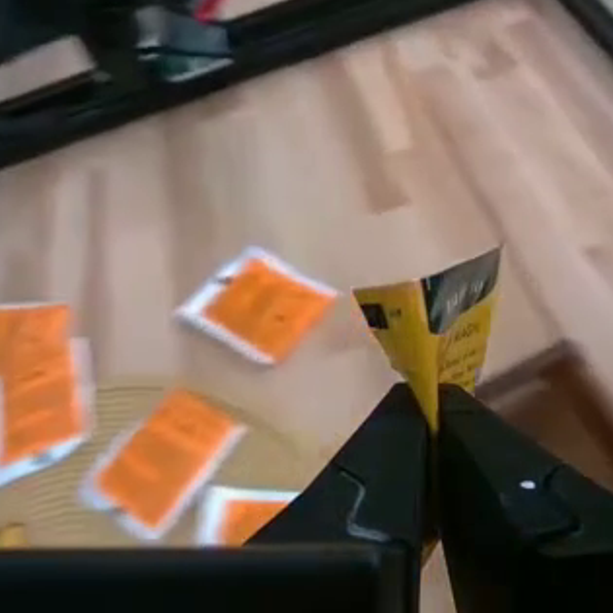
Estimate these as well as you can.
- distance from the yellow packet at <427, 314> to the orange-red packet at <150, 475> (centimeters): 30.3
- the orange-red packet at <150, 475> measured width (centimeters): 7.6
- the orange-red packet at <150, 475> compared to the yellow packet at <427, 314>, nearer: yellow packet
